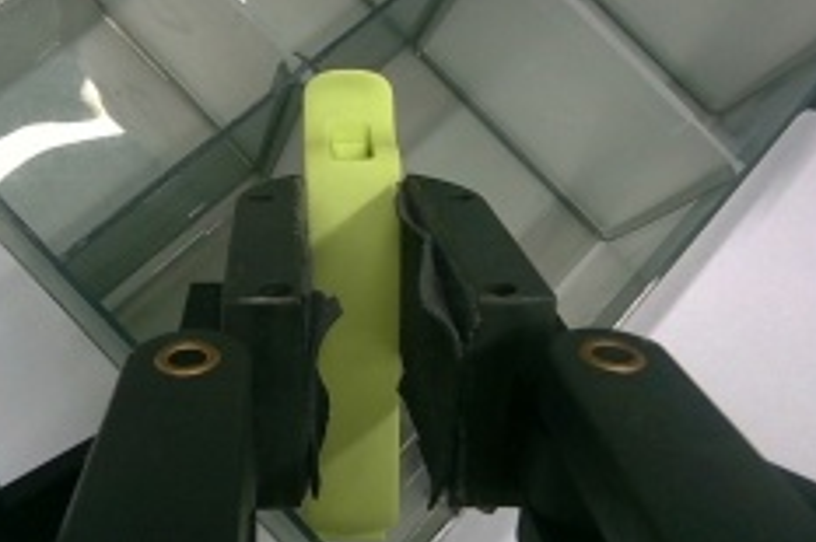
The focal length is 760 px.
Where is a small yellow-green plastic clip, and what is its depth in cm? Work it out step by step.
Position in the image: (355, 169)
Opposite edges: (353, 71), (353, 536)
Size in pixels = 536 - 71 = 465 px
Physical size ≈ 6.1 cm
Depth = focal length × physical size / size in pixels = 760 × 6.1 / 465 = 10.0 cm
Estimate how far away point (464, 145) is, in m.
0.171
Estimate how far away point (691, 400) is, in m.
0.069
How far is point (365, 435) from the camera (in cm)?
9.8
